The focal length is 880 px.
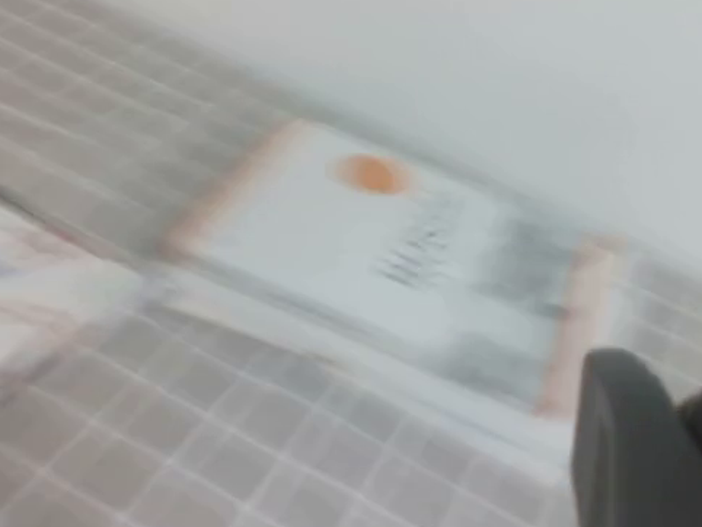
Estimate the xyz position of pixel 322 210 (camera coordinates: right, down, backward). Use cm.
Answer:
(-2.0, -3.7, -60.3)

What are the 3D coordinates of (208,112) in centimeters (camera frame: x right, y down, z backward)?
(-11.9, -12.7, -73.9)

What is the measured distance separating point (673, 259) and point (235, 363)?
15.41 inches

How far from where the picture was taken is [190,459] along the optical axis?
47.0 centimetres

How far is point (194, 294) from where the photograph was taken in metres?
0.55

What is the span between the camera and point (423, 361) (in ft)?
1.76

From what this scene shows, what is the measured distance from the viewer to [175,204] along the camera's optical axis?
0.63 metres

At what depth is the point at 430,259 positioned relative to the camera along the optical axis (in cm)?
59.0

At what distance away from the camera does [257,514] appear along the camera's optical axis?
0.46 metres

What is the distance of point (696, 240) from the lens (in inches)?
27.78

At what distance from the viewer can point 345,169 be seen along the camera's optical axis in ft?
2.13

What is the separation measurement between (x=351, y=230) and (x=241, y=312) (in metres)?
0.10

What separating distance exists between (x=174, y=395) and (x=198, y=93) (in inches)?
13.39

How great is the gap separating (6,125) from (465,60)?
35.5 centimetres

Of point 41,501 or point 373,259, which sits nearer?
point 41,501

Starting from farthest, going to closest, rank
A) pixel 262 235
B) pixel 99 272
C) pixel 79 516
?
pixel 262 235 > pixel 99 272 > pixel 79 516

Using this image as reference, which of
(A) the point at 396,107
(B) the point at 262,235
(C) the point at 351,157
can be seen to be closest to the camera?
(B) the point at 262,235

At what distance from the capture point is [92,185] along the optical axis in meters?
0.62

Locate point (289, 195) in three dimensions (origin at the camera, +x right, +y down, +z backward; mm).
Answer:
(-43, -47, -607)

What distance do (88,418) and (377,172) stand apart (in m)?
0.29

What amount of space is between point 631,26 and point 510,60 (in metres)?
0.10

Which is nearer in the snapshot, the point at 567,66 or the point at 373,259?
the point at 373,259

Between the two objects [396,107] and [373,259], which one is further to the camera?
[396,107]
